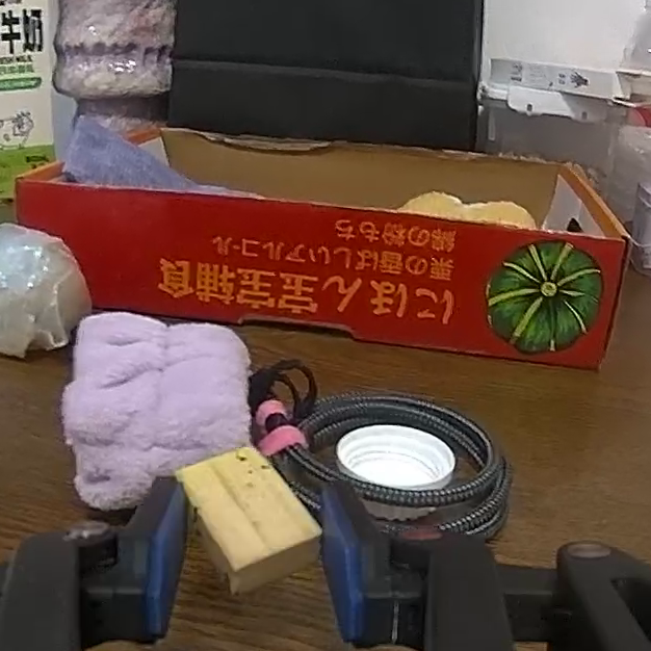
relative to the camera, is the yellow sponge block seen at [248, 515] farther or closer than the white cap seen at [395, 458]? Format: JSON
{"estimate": "closer"}
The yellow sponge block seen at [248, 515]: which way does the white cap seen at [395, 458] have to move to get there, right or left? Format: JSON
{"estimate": "left"}
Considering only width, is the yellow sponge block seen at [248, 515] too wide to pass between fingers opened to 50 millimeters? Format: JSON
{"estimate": false}
